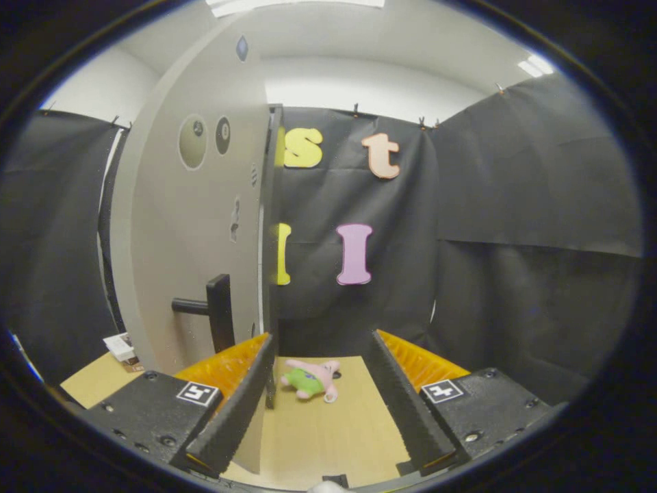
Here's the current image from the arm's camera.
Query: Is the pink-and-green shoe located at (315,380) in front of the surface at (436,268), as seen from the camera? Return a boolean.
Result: true
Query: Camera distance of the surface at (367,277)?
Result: about 99.7 cm
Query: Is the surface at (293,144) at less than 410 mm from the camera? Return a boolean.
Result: false
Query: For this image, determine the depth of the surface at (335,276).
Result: about 98.8 cm
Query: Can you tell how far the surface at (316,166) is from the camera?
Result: about 93.8 cm
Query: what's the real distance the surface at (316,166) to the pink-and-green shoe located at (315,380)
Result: about 98.6 cm
